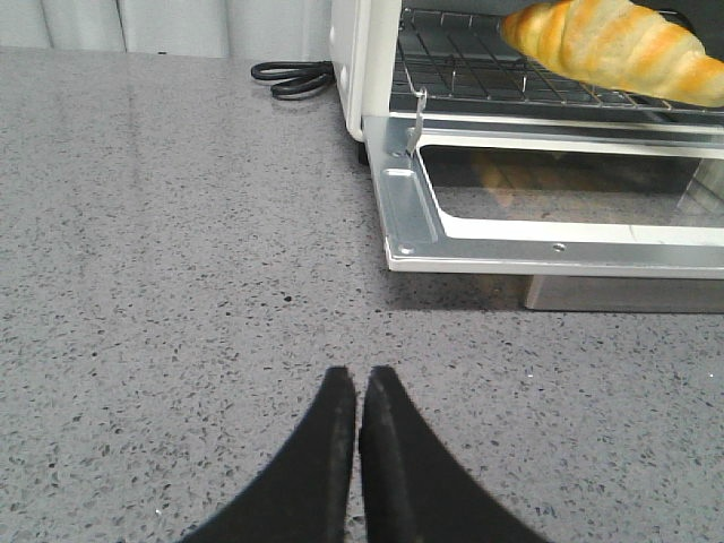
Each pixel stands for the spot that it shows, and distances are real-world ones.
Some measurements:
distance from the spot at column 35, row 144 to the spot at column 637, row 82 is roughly 40.5 centimeters
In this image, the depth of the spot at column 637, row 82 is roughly 34.7 centimeters.
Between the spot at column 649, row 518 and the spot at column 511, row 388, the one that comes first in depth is the spot at column 649, row 518.
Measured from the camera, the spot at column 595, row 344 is 26.9 centimeters away.
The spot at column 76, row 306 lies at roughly 26.2 centimeters from the camera.
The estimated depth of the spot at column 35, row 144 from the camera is 39.8 centimeters.
